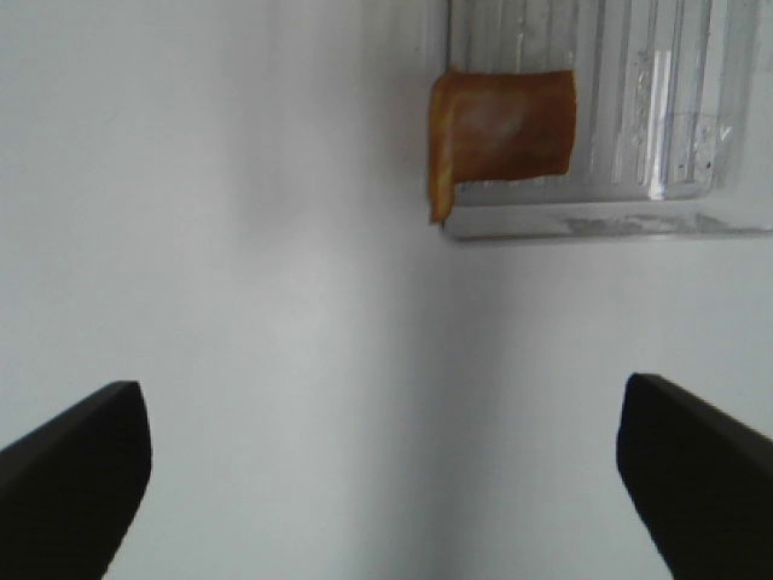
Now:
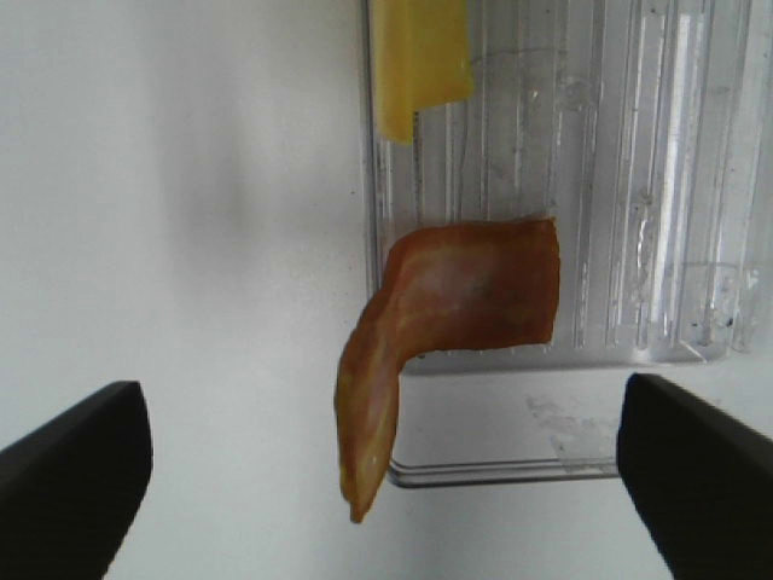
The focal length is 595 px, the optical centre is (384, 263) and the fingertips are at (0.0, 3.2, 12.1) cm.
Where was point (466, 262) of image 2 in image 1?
[503, 107]
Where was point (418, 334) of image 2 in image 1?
[465, 160]
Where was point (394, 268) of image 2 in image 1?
[447, 98]
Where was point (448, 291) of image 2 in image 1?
[488, 131]
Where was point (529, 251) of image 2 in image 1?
[552, 97]
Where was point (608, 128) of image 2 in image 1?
out of view
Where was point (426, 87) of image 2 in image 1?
out of view
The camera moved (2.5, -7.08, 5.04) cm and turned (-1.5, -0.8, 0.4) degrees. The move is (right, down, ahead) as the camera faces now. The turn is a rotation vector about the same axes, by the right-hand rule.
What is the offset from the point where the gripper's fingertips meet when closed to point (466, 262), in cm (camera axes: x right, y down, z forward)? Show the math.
Same point in image 1: (503, 107)
Lens distortion: small
Corrected for the turn = (503, 107) rotated by (1.5, 0.8, -0.4) degrees = (511, 89)
Disparity in y = 89 - 262 = -173 px
Pixels from centre = 89 - 263 = -174 px
Depth = (focal length * move down - pixels from centre * move ahead) / disparity = (595 * (-7.08) - (-174) * 5.04) / (-173) = (-4212.6 - (-876.96)) / (-173) = -3335.64 / (-173) = 19.3 cm
Right of the camera = (x - centre x) * depth / focal length = (466 - 384) * 19.3 / 595 = 2.7 cm
Down from the camera = (y - centre y) * depth / focal length = (262 - 263) * 19.3 / 595 = 0.0 cm
From the fingertips = (right, down, depth) - fingertips = (2.7, 0.0, 19.3) - (0.0, 3.2, 12.1) = (2.7, -3.2, 7.2) cm
Between the fingers? no
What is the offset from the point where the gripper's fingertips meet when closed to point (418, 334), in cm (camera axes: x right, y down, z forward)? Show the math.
Same point in image 1: (465, 160)
Lens distortion: small
Corrected for the turn = (465, 160) rotated by (1.5, 0.8, -0.4) degrees = (473, 143)
Disparity in y = 143 - 334 = -191 px
Pixels from centre = 143 - 263 = -120 px
Depth = (focal length * move down - pixels from centre * move ahead) / disparity = (595 * (-7.08) - (-120) * 5.04) / (-191) = (-4212.6 - (-604.8)) / (-191) = -3607.8 / (-191) = 18.9 cm
Right of the camera = (x - centre x) * depth / focal length = (418 - 384) * 18.9 / 595 = 1.1 cm
Down from the camera = (y - centre y) * depth / focal length = (334 - 263) * 18.9 / 595 = 2.3 cm
From the fingertips = (right, down, depth) - fingertips = (1.1, 2.3, 18.9) - (0.0, 3.2, 12.1) = (1.1, -0.9, 6.8) cm
Between the fingers? no
